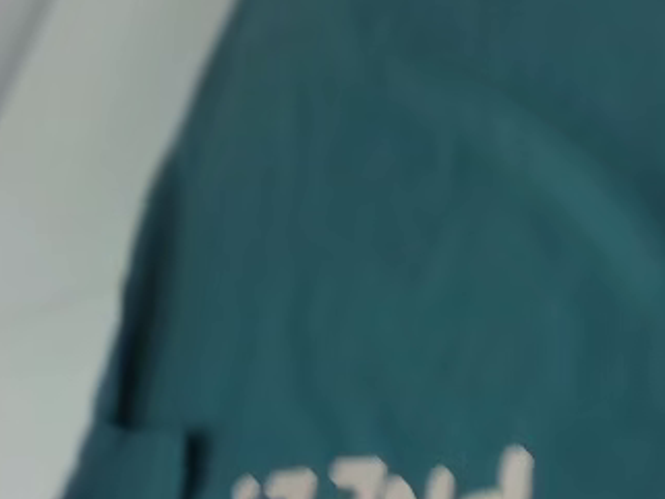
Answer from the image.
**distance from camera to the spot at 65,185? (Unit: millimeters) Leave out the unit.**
910

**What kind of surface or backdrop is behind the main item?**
A plain, pale grey-white surface

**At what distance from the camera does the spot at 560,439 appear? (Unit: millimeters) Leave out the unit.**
421

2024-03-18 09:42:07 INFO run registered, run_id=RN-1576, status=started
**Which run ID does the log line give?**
RN-1576

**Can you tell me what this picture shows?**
It shows a blurry close-up of dark teal fabric, probably a garment, with part of some pale lettering at the bottom edge, against a whitish background.

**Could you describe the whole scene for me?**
Dark teal cloth fills most of the view, with soft creases and a small fold near the lower left. The tops of some pale printed letters show along the bottom edge, cut off by the frame. A plain greyish-white area takes up the left side, and the whole image is rather blurry.

